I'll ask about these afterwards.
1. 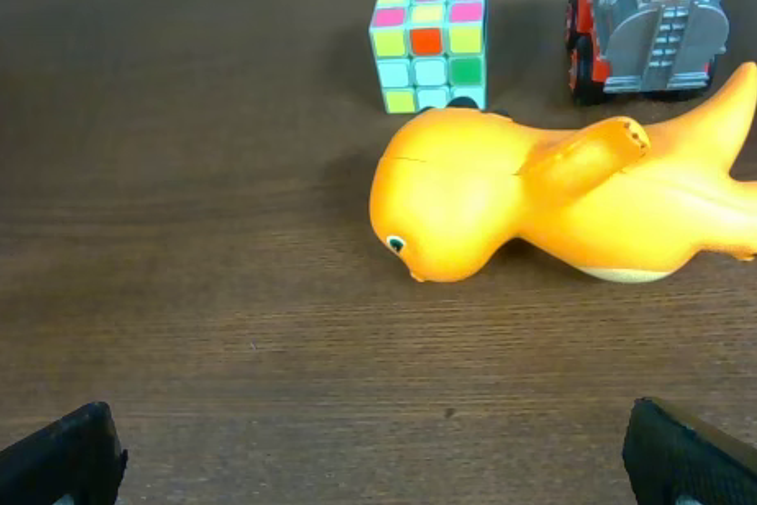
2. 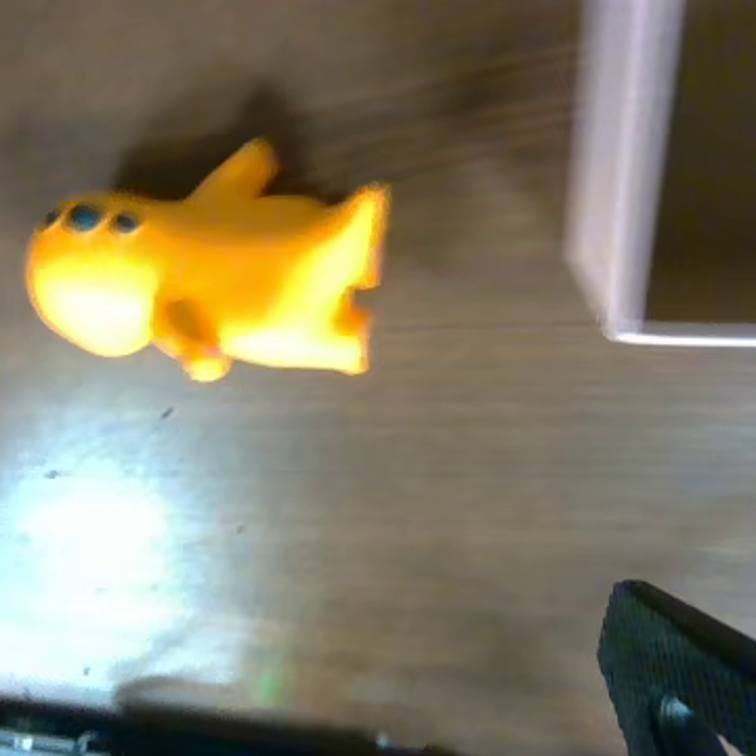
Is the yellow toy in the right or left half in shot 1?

right

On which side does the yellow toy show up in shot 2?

left

